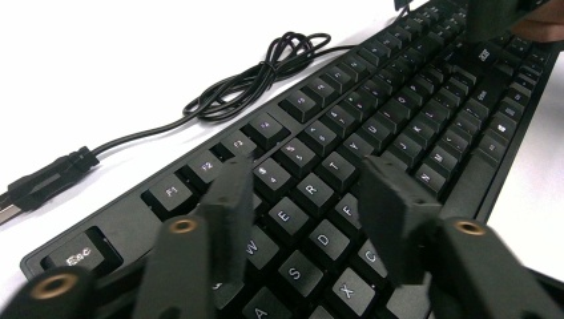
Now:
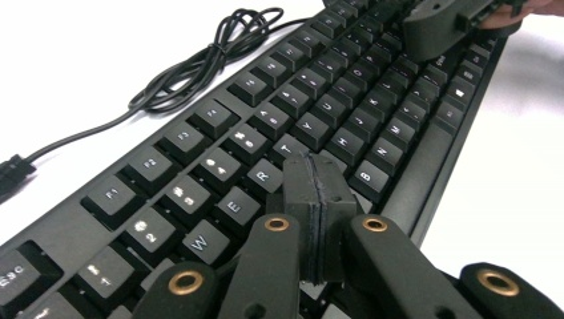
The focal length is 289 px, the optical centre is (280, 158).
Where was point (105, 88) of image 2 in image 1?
[163, 94]
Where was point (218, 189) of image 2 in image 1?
[268, 197]
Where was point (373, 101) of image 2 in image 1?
[416, 128]
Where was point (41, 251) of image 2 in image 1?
[104, 238]
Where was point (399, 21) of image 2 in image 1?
[442, 54]
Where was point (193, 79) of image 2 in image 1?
[246, 92]
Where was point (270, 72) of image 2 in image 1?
[319, 92]
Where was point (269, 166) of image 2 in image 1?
[317, 181]
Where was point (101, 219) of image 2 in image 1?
[159, 214]
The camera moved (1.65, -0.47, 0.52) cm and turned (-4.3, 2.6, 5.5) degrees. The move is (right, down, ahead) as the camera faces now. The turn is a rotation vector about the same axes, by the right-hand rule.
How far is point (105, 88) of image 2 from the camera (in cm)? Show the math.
In image 1: (163, 94)
Lens distortion: small
With the camera's turn undone = (163, 94) rotated by (4.3, -2.6, -5.5) degrees = (138, 82)
Parallax in x = 138 − 105 = 33 px
Pixels from centre = 138 − 280 = -142 px
Depth = (focal length × move right − pixels from centre × move ahead) ÷ parallax = (289 × 1.65 − (-142) × 0.52) ÷ 33 = (476.85 − (-73.84)) ÷ 33 = 550.69 ÷ 33 = 16.7 cm
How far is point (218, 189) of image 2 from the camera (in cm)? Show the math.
In image 1: (268, 197)
Lens distortion: small
With the camera's turn undone = (268, 197) rotated by (4.3, -2.6, -5.5) degrees = (258, 177)
Parallax in x = 258 − 218 = 40 px
Pixels from centre = 258 − 280 = -22 px
Depth = (focal length × move right − pixels from centre × move ahead) ÷ parallax = (289 × 1.65 − (-22) × 0.52) ÷ 40 = (476.85 − (-11.44)) ÷ 40 = 488.29 ÷ 40 = 12.2 cm
